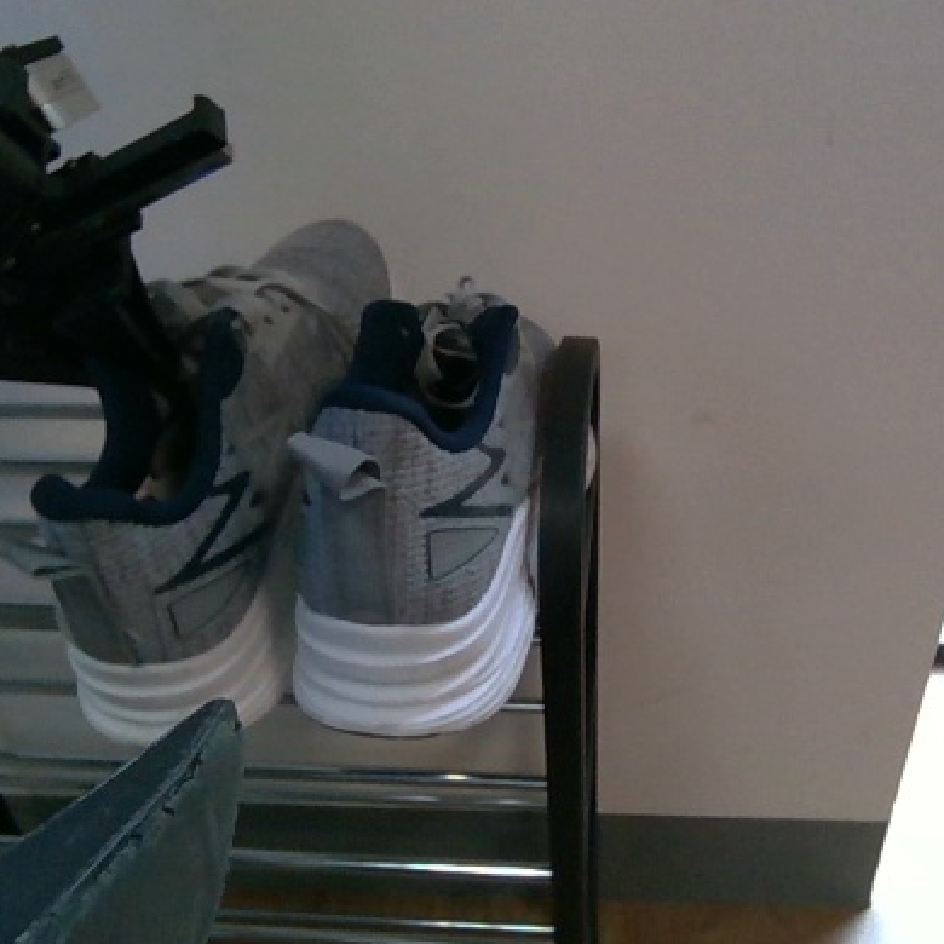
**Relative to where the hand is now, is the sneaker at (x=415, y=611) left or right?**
left

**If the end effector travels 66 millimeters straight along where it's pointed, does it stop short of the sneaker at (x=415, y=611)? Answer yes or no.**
yes

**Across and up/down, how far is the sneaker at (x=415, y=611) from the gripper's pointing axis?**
left by 53 millimeters, down by 98 millimeters

